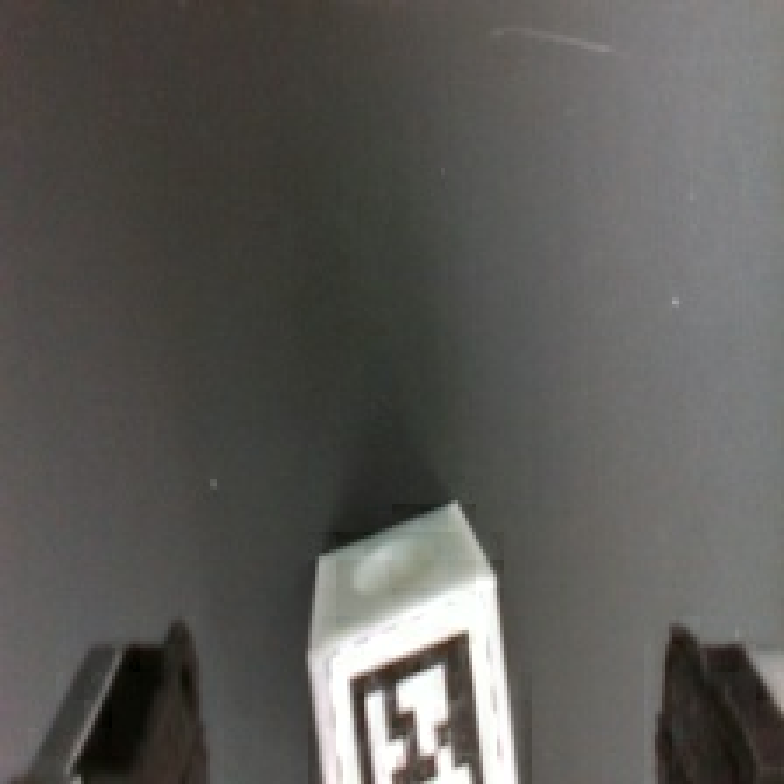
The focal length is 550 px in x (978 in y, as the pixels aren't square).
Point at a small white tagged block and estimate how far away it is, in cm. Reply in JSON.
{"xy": [407, 663], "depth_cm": 8.8}
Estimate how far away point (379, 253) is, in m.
0.114
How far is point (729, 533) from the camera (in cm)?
12.4
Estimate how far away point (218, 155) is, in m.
0.111
